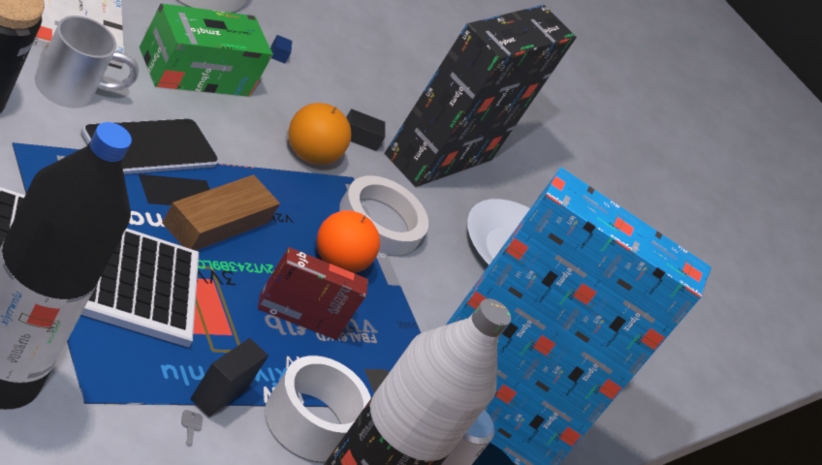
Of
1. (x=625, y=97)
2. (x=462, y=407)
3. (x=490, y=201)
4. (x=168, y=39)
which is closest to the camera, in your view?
(x=462, y=407)

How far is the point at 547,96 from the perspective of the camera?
2385mm

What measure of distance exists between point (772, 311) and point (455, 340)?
2.967 feet

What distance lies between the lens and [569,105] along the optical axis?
2.397 meters

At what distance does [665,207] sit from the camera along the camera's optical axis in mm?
2327

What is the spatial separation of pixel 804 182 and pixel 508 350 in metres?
0.964

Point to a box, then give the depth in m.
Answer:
(312, 294), 1.786 m

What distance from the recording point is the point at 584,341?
5.626 ft

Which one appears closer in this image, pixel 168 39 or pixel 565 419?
pixel 565 419

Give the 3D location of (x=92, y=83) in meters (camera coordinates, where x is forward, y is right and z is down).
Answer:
(1.879, -0.349, -0.163)

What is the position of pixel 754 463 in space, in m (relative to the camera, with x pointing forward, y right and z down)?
(2.971, 0.596, 0.401)

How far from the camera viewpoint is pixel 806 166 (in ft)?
8.529

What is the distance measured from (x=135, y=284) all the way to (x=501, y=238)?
0.538m

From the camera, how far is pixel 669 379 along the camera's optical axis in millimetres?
2062

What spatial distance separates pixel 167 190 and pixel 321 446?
1.201 feet

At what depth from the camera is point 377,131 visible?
2.089m

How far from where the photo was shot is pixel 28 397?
1563mm

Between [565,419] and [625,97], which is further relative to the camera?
[625,97]
